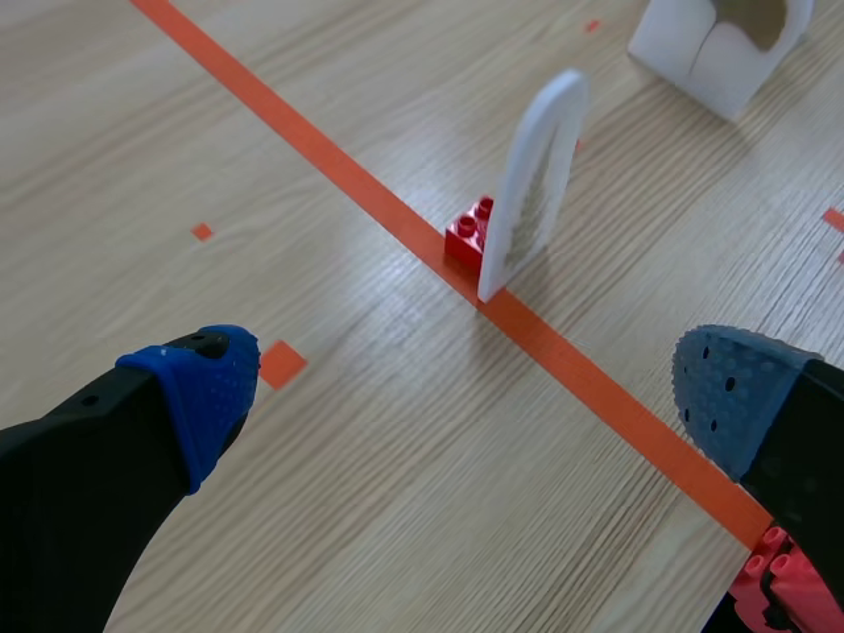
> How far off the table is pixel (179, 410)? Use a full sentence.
Pixel (179, 410) is 0.149 meters above the table.
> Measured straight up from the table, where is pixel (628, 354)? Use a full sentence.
Relative to the table, the height of pixel (628, 354) is 0.000 meters.
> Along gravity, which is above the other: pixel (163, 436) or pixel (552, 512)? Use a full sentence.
The one that's higher is pixel (163, 436).
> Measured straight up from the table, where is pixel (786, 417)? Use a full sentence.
Relative to the table, the height of pixel (786, 417) is 0.160 meters.
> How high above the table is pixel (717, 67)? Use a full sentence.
Relative to the table, the height of pixel (717, 67) is 0.024 meters.
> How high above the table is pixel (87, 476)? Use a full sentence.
Measured up from the table, pixel (87, 476) is at 0.162 meters.
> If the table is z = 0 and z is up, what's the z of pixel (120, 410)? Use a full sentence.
Pixel (120, 410) is 0.160 meters above the table.
